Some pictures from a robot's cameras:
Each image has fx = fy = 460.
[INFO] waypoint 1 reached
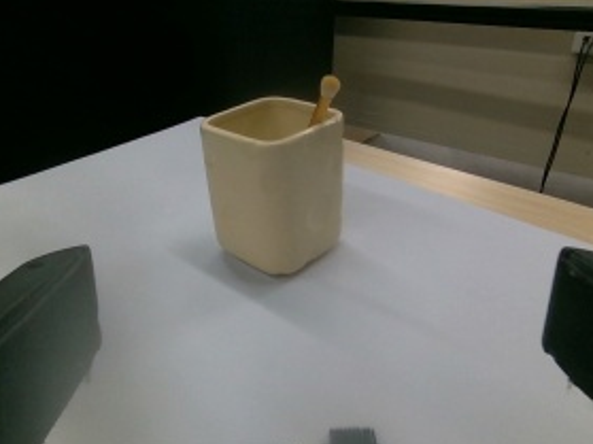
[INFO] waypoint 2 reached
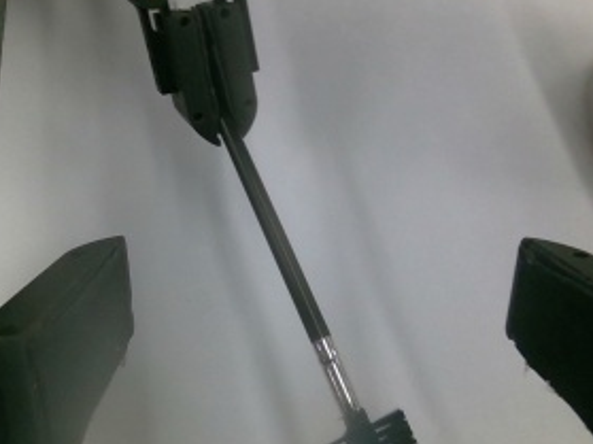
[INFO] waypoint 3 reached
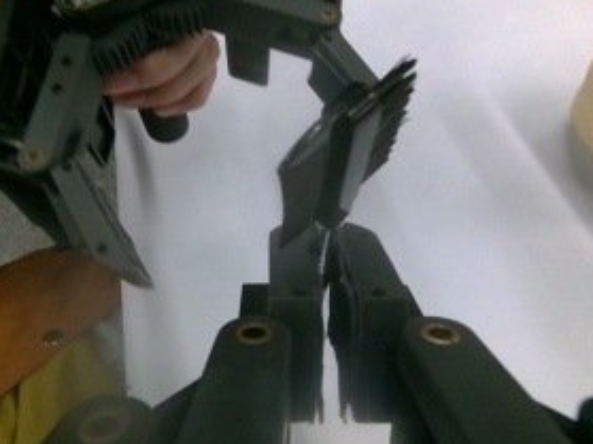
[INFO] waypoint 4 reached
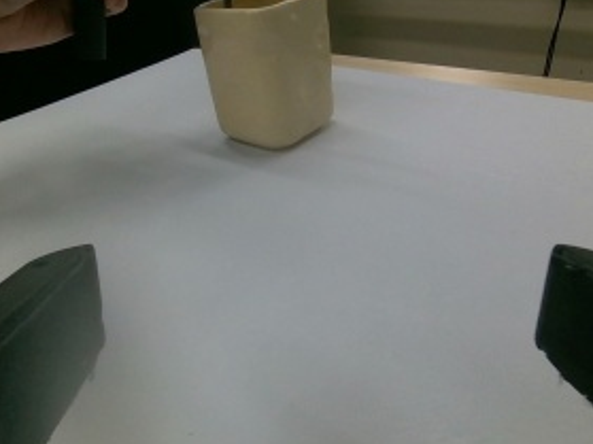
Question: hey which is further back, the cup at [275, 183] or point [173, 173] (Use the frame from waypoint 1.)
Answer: Point [173, 173], it's more distant.

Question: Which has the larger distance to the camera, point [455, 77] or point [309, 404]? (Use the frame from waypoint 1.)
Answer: That would be point [455, 77].

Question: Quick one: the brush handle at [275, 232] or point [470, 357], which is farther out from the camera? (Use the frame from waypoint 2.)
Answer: Farther: point [470, 357]

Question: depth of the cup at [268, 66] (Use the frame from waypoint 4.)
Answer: It's 335 millimeters away.

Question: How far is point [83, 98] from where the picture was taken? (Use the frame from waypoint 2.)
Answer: Looks like 230 millimeters.

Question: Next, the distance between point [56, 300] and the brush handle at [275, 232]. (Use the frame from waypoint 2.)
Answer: roughly 76 millimeters

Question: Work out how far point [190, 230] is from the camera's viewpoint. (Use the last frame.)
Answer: Roughly 300 millimeters.

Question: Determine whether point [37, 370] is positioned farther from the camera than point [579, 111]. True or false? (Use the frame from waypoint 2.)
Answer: false

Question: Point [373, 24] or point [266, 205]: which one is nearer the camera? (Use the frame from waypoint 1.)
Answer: Point [266, 205], by the look of it.

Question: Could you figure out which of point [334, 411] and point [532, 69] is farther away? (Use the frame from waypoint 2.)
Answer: Looks like point [532, 69].

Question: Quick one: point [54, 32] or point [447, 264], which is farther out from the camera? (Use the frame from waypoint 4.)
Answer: Point [54, 32] is the farther one.

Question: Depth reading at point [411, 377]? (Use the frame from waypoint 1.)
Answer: It's about 265 millimeters away.

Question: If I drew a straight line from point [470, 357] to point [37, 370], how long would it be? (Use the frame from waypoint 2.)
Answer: approx 166 millimeters

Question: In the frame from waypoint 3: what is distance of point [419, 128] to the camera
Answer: 309 millimeters or so.

